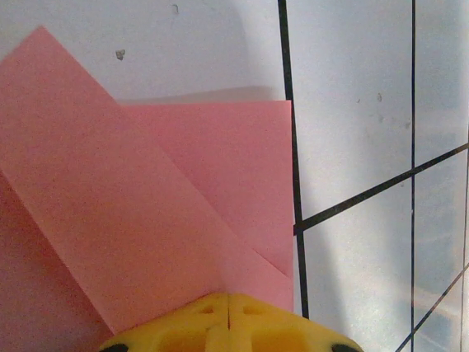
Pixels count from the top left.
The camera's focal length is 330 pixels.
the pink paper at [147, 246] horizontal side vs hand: left
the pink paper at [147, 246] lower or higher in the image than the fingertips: higher
